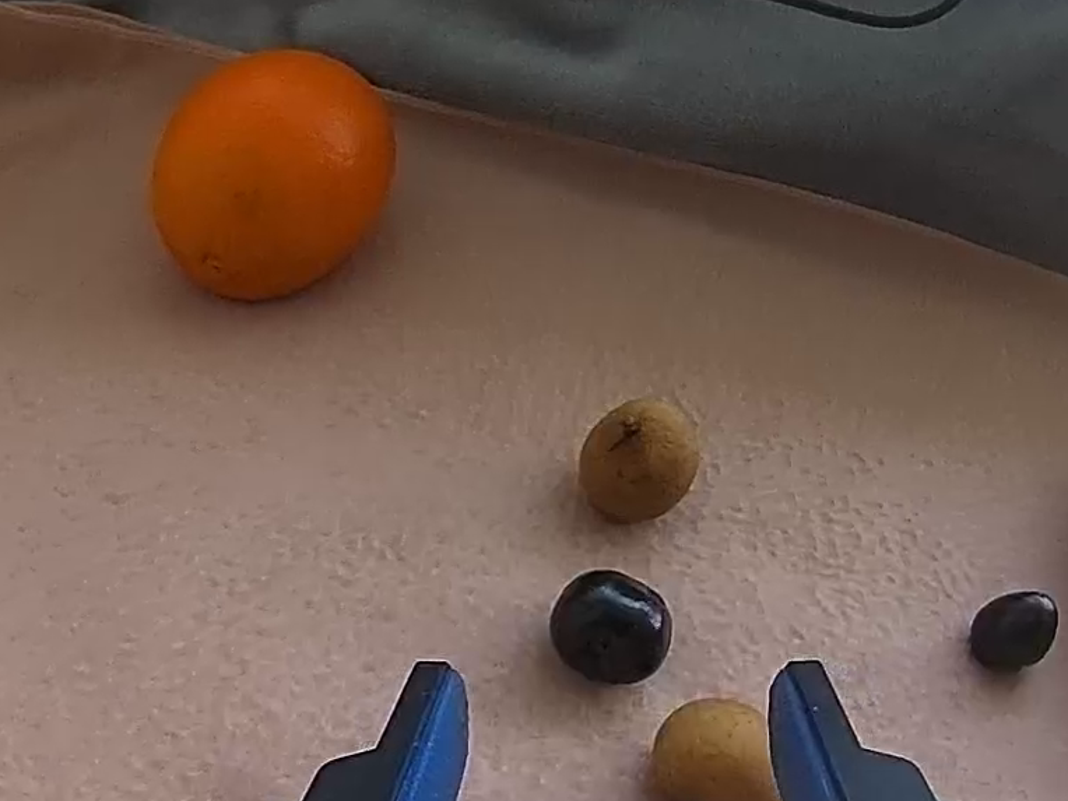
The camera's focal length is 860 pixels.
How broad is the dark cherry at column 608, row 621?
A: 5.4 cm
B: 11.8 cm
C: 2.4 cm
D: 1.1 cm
C: 2.4 cm
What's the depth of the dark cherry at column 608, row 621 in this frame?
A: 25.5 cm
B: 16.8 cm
B: 16.8 cm
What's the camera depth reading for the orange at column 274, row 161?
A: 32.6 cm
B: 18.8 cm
B: 18.8 cm
